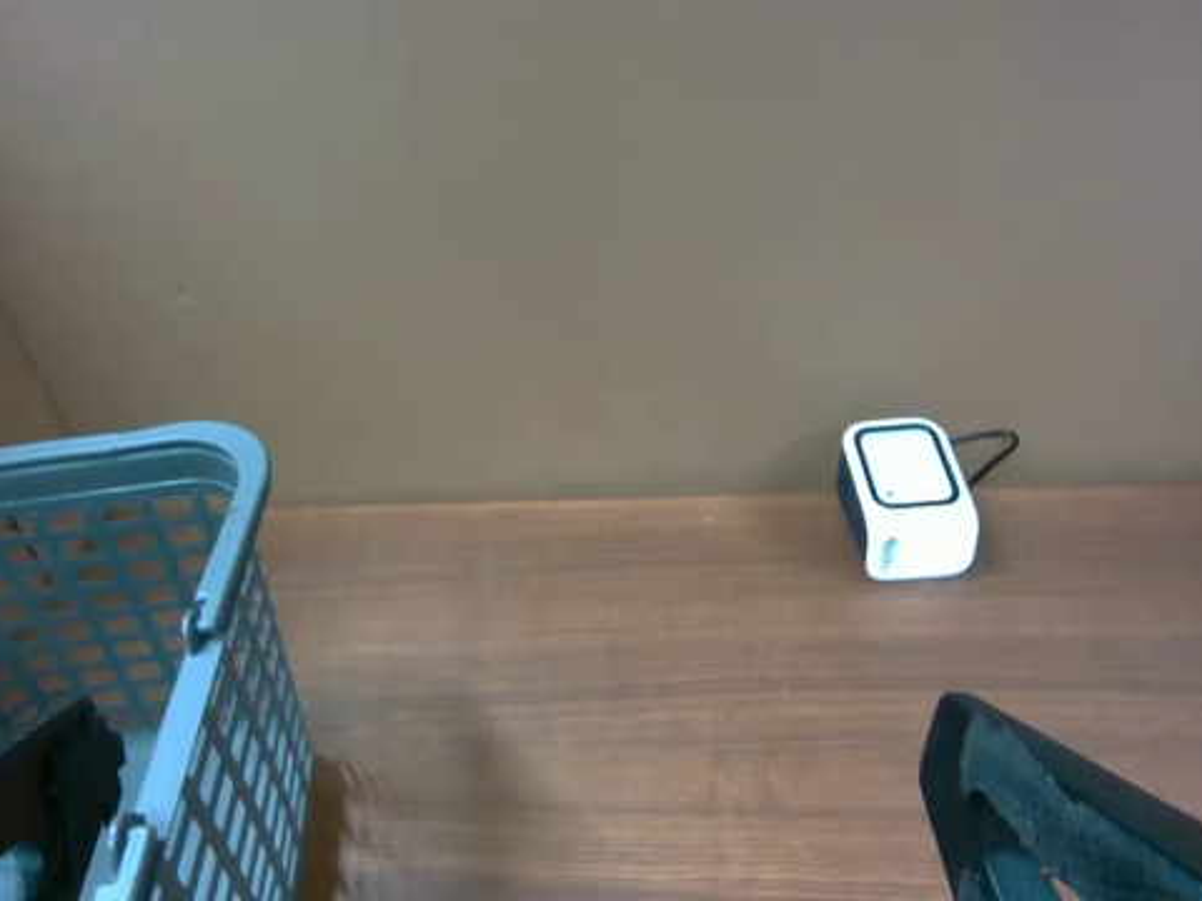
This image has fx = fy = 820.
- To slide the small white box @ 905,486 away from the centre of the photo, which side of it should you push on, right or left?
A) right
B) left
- B) left
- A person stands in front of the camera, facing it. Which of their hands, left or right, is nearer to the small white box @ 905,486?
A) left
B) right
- A) left
